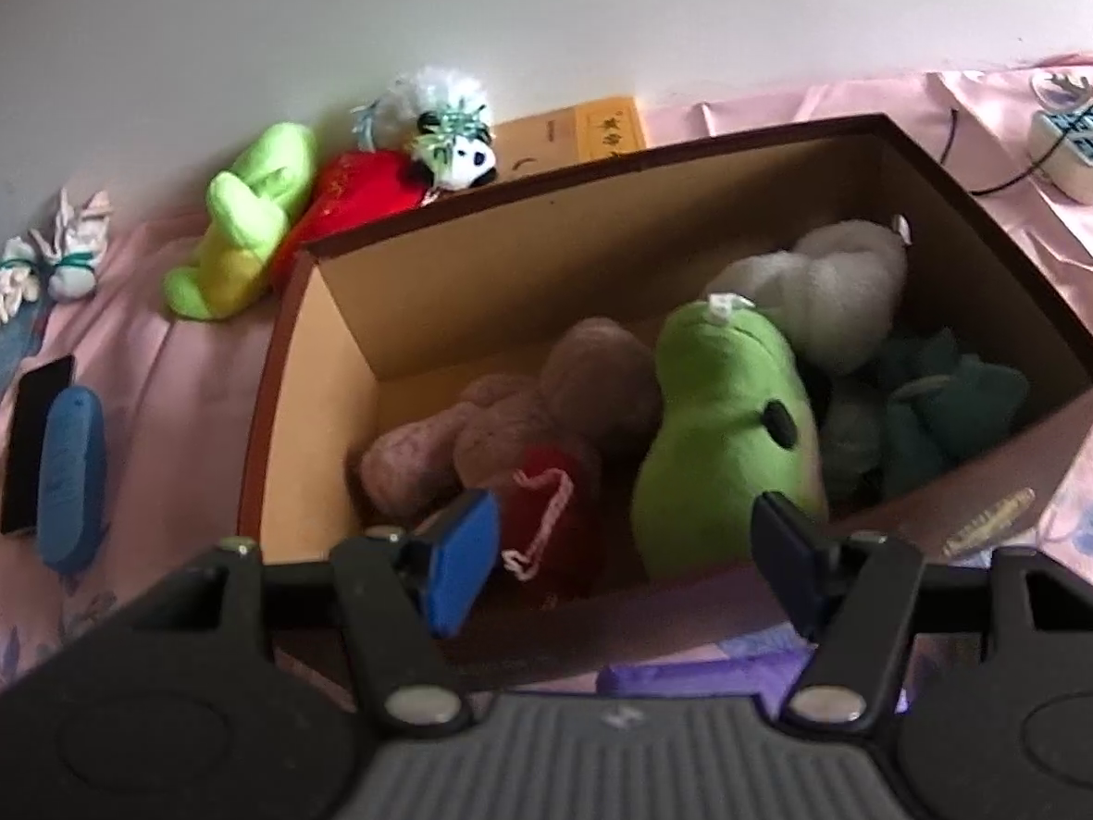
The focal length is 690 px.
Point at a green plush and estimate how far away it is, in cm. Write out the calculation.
Position in the image: (738, 433)
Endpoints: (651, 446), (810, 406)
Span in pixels = sqrt((810 - 651)**2 + (446 - 406)**2) = 164 px
Real span ~ 6.3 cm
Distance from the camera = focal length * real span / span in pixels = 690 * 6.3 / 164 = 26.5 cm
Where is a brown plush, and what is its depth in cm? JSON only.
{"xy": [594, 404], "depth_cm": 30.4}
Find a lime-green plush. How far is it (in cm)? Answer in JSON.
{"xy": [260, 195], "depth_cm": 47.4}
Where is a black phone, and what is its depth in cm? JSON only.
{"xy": [49, 378], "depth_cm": 43.6}
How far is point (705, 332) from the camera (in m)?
0.278
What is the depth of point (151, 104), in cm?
50.9
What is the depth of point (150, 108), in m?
0.512
